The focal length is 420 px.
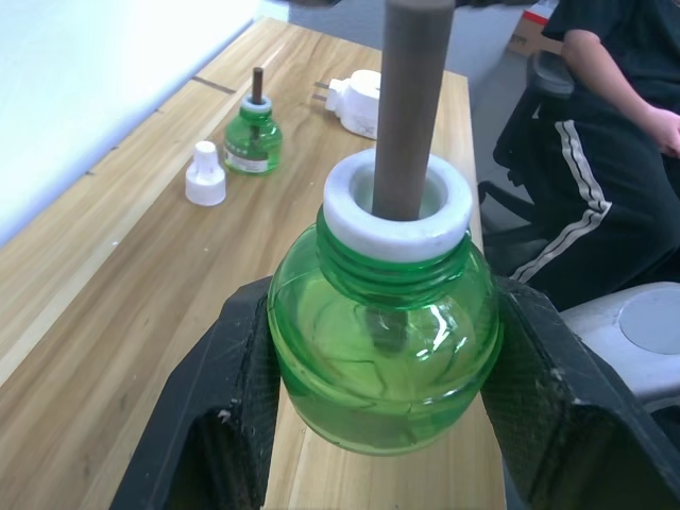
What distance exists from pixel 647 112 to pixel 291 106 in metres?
0.81

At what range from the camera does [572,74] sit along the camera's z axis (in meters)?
0.86

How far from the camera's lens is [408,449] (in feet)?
0.27

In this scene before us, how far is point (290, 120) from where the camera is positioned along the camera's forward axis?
1.177 feet

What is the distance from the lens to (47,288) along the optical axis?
0.668ft

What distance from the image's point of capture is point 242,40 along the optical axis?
46.5 cm

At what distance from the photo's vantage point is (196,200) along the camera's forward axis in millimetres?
263

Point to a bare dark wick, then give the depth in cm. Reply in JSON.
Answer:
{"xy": [257, 84], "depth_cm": 27.2}

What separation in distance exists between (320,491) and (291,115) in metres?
0.30

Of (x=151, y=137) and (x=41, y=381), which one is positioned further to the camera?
(x=151, y=137)

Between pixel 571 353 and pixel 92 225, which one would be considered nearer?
pixel 571 353

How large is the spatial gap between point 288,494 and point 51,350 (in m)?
0.12

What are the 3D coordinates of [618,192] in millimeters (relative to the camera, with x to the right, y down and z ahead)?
(557, -121, 830)

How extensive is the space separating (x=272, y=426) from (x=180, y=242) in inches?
7.36

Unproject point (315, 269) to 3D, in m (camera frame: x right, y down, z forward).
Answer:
(-0.004, 0.003, 0.072)

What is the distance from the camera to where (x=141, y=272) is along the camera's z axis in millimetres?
220

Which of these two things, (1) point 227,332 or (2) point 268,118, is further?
(2) point 268,118

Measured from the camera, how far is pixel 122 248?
9.00 inches

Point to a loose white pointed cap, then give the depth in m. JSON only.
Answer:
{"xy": [205, 175], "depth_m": 0.259}

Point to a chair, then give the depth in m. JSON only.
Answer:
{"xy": [550, 77], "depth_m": 0.823}
